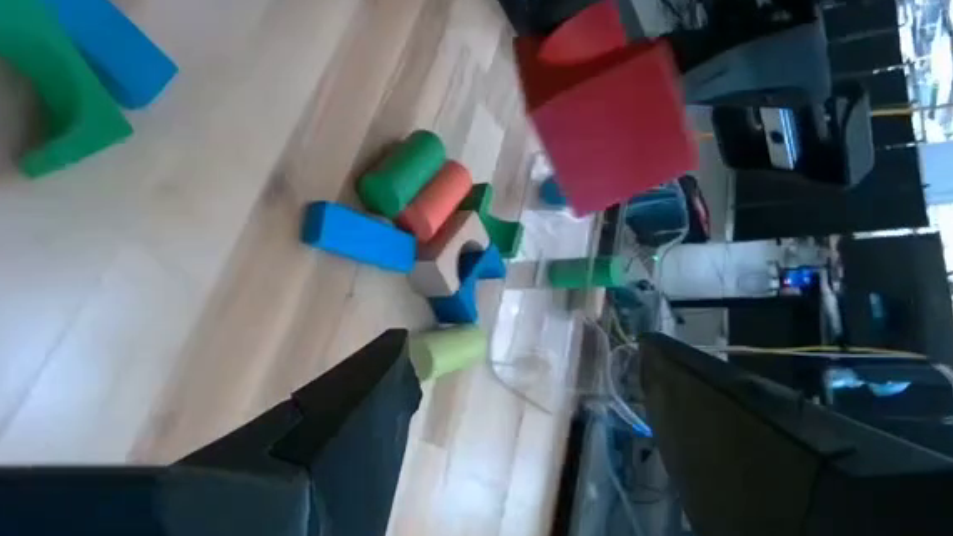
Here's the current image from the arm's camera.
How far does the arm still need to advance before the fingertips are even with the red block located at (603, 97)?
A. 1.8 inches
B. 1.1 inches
B
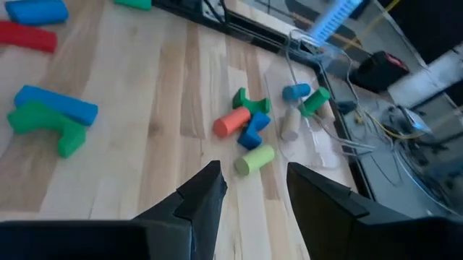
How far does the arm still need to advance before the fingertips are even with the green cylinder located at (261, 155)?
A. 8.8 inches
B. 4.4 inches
A
